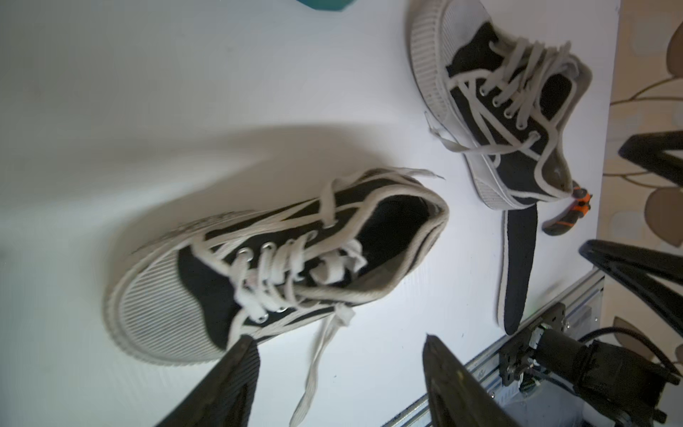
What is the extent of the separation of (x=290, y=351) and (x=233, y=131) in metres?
0.187

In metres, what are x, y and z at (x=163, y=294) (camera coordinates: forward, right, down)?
(0.139, -0.103, 0.045)

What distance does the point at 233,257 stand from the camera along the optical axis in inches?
5.64

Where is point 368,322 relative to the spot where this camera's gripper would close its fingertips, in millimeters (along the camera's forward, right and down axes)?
(165, 31, 61)

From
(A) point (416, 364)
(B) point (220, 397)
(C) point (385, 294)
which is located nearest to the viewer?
(B) point (220, 397)

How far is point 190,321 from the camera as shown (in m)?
0.148

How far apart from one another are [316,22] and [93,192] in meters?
0.191

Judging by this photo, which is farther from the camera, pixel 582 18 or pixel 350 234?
pixel 582 18

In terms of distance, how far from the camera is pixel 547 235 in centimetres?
40.6

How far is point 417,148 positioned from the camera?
254 mm

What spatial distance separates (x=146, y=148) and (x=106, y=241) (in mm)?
61

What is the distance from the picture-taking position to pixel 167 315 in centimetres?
14.2

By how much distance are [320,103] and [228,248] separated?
0.429ft

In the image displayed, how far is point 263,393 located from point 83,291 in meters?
0.157

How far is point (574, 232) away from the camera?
0.452m

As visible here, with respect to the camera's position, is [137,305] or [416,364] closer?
[137,305]

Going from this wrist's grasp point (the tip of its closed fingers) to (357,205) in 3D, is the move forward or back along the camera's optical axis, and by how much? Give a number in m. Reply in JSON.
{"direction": "forward", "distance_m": 0.047}

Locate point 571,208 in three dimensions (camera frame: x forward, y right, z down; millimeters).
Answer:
(429, 418, -7)

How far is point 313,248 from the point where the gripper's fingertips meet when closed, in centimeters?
5.3

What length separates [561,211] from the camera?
418 millimetres

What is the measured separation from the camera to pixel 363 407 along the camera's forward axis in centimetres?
27.5

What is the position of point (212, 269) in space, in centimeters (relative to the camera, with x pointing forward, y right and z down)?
(14.4, -7.7, 3.2)

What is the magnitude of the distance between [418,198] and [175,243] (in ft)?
0.554

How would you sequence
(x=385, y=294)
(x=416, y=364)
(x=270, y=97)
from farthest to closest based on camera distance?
(x=416, y=364), (x=270, y=97), (x=385, y=294)

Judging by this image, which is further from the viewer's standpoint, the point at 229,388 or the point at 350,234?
the point at 350,234

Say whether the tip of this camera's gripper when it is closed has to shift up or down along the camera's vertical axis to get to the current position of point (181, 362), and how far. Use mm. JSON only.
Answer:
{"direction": "down", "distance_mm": 38}

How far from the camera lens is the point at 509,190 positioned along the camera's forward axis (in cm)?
26.4
